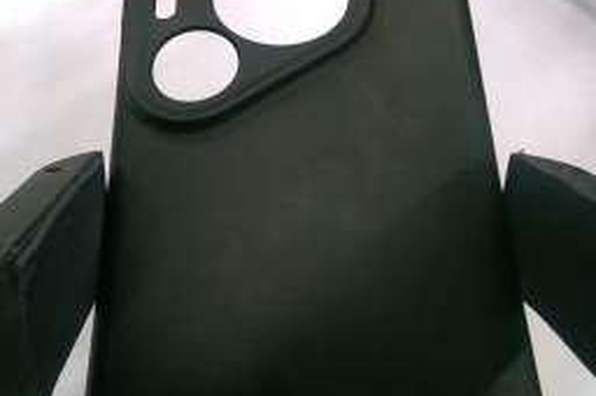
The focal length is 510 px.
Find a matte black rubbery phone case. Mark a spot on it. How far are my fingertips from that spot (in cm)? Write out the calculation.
Where the fingertips would meet: at (296, 184), depth ≈ 11.2 cm
Matte black rubbery phone case: at (310, 322), depth ≈ 8.8 cm
Ahead = object depth − fingertip depth = 8.8 − 11.2 = -2.4 cm
Right of the fingertips ≈ 0.0 cm
Down from the fingertips ≈ 2.4 cm
Total distance = √(ahead² + right² + down²) = √((-2.4)² + 0.0² + 2.4²) = 3.4 cm
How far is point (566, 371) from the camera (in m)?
0.201
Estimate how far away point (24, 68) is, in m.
0.207
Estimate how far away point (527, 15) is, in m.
0.284
